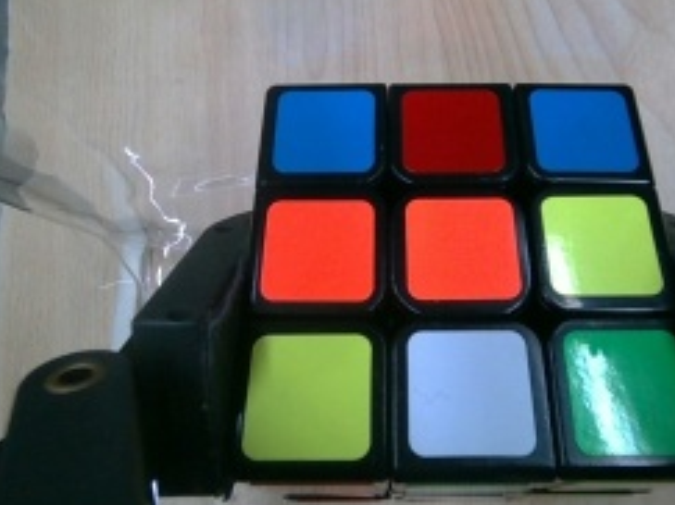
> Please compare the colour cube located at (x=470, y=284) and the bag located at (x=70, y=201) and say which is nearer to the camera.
The colour cube is the nearer one.
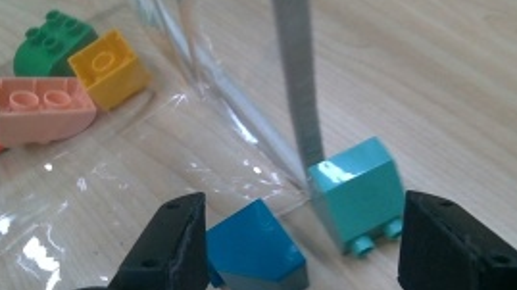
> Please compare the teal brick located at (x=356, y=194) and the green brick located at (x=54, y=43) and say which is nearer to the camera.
The teal brick is the nearer one.
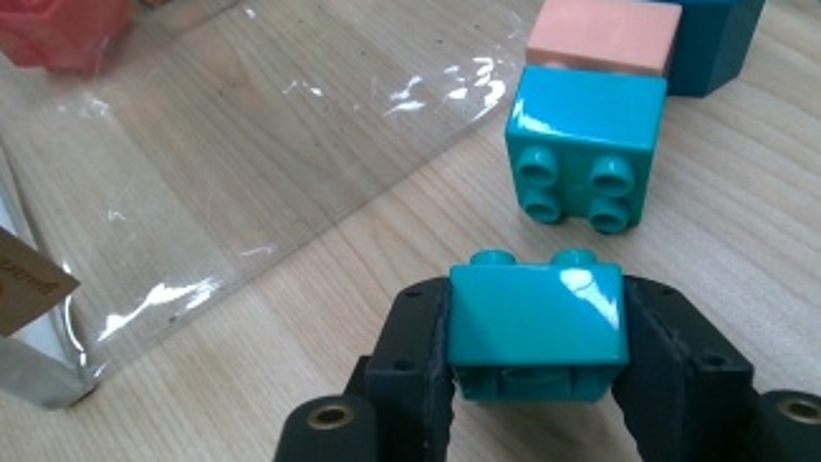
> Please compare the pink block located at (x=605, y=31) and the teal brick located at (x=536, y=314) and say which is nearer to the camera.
The teal brick is the nearer one.
